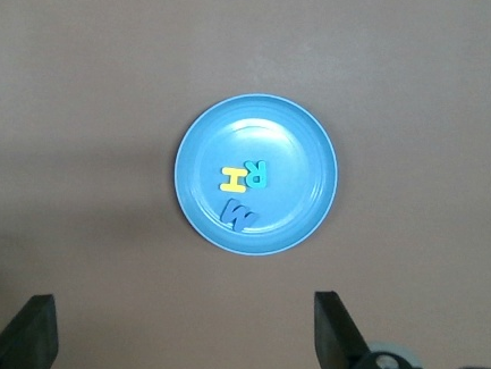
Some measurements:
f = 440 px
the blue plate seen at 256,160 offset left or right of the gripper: Right: 2.6 in.
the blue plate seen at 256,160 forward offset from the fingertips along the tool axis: 15.2 in.
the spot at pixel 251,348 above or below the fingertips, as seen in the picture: Below.
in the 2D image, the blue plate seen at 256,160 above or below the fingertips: Above.
